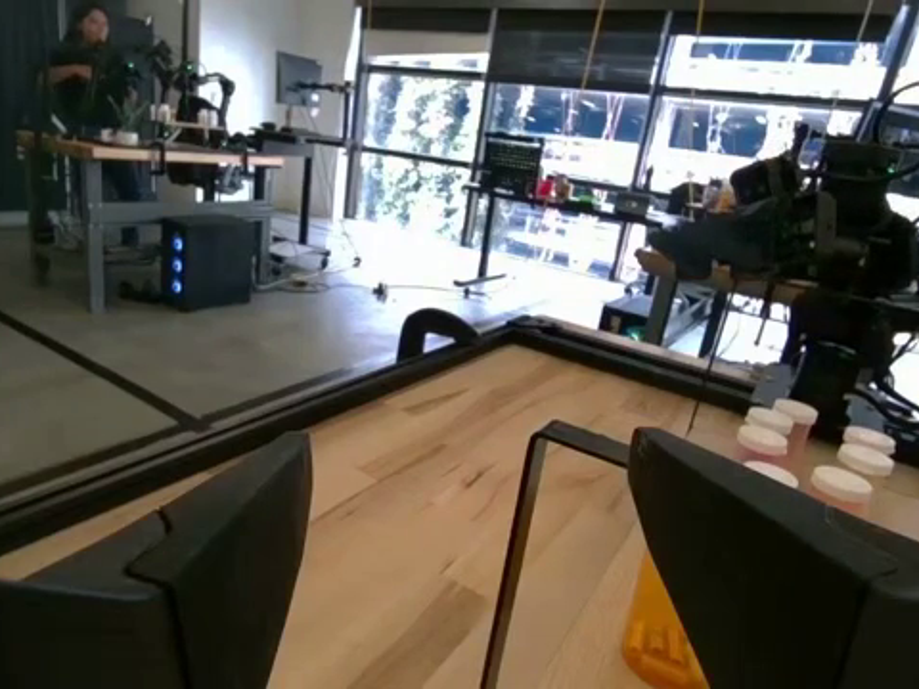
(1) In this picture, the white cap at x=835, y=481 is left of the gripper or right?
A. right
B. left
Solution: A.
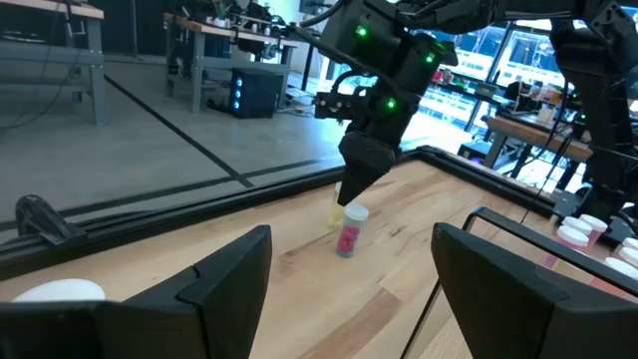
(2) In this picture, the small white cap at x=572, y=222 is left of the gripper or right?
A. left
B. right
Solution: B.
